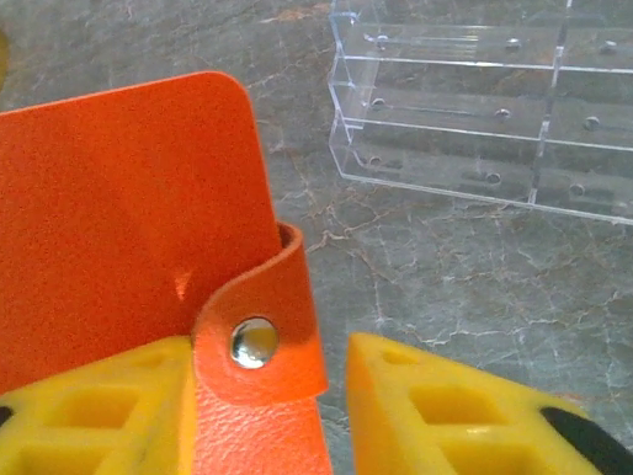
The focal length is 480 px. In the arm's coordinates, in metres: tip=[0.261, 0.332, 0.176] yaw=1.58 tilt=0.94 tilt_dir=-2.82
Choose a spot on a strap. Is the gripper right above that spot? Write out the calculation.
Strap: pixel (267, 363)
Going straight down, the gripper lands at: (276, 356)
Offset right in the picture ≈ 0.000 m
Offset up in the picture ≈ -0.001 m
Picture right, in the arm's axes = (cos(yaw), sin(yaw)) = (cos(1.58), sin(1.58)) = (-0.009, 1.000)
Picture up, in the arm's axes = (-sin(yaw), cos(yaw)) = (-1.000, -0.009)
Move = offset right × picture right + offset up × picture up = 0.000 × (-0.009, 1.000) + (-0.001) × (-1.000, -0.009) = (0.001, 0.000) m
Goal = tip + move = (0.261, 0.332) + (0.001, 0.000) = (0.262, 0.332) m
Distance to move = √(0.001² + 0.000²) = 0.001 m
Lined up (within 0.02 m)? 0.001 < 0.02, so yes
